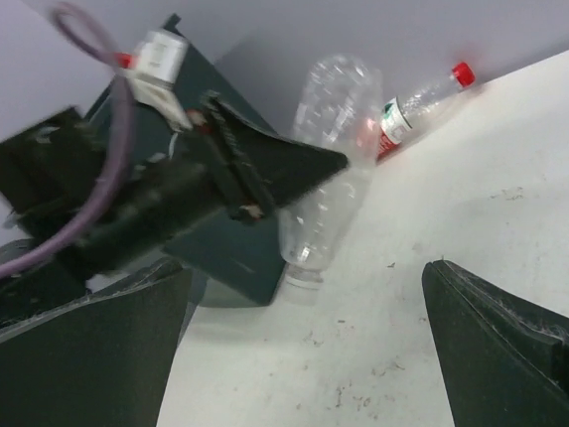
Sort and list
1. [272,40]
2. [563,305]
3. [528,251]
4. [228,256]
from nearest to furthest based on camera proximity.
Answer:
[563,305] → [528,251] → [228,256] → [272,40]

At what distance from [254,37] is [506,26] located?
35.5 cm

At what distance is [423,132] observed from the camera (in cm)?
61.3

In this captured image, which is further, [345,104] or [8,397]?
[345,104]

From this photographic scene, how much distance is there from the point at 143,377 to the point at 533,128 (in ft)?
1.633

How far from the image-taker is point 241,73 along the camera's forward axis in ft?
2.417

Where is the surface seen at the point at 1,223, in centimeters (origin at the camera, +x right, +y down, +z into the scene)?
(-43.5, 1.6, 69.0)

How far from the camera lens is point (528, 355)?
7.7cm

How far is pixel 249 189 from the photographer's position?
0.318 meters

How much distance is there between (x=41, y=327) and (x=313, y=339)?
1.598ft

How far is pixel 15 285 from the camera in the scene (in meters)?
0.282

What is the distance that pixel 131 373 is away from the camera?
0.106 metres

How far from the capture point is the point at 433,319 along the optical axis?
13.7 centimetres

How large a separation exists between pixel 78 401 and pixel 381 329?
42.6cm

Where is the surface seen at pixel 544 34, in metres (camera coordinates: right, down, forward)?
(0.315, -0.218, 0.498)

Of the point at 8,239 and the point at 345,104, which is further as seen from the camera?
the point at 8,239

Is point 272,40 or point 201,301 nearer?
point 272,40

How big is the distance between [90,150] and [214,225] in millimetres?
312

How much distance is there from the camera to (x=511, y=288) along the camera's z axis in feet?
1.263

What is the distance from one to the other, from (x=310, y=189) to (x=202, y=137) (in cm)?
9.0

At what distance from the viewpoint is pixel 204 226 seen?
585 mm

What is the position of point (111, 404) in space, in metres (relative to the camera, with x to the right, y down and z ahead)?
(-0.038, 0.042, 0.096)

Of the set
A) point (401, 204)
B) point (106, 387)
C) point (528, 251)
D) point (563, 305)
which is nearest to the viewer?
point (106, 387)
